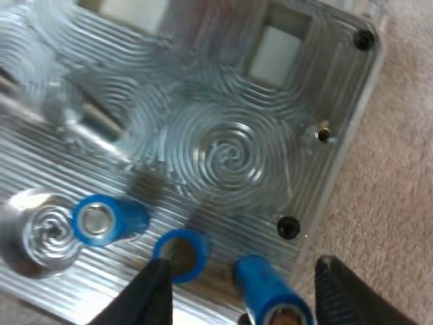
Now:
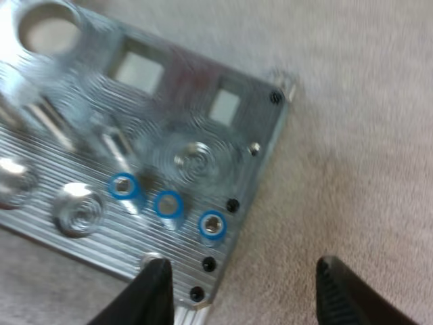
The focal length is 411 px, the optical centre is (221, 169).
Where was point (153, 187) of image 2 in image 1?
[158, 195]
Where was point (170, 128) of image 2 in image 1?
[185, 94]
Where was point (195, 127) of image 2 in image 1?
[227, 93]
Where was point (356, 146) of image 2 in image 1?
out of view
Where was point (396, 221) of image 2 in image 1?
out of view
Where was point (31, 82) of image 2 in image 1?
out of view
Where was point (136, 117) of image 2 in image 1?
[129, 76]
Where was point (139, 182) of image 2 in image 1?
[136, 187]
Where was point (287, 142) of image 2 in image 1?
[366, 107]
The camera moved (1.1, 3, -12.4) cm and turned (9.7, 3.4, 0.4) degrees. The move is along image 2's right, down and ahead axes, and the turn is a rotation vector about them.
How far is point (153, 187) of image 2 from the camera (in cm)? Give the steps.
Match in image 1: (158, 195)
Lens distortion: small
With the camera's turn undone = (158, 195) rotated by (-9.7, -3.4, -0.4) degrees = (131, 268)
Shift in y = 268 − 187 = 81 px
Pixels from centre = 268 − 169 = 99 px
Depth = (focal length × move down − pixels from centre × move ahead) ÷ shift = (411 × 3 − 99 × (-12.4)) ÷ 81 = (1233 − (-1227.6)) ÷ 81 = 2460.6 ÷ 81 = 30.4 cm
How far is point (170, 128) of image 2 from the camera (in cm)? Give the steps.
Match in image 1: (185, 94)
Lens distortion: small
With the camera's turn undone = (185, 94) rotated by (-9.7, -3.4, -0.4) degrees = (161, 164)
Shift in y = 164 − 128 = 36 px
Pixels from centre = 164 − 169 = -5 px
Depth = (focal length × move down − pixels from centre × move ahead) ÷ shift = (411 × 3 − (-5) × (-12.4)) ÷ 36 = (1233 − 62) ÷ 36 = 1171 ÷ 36 = 32.5 cm
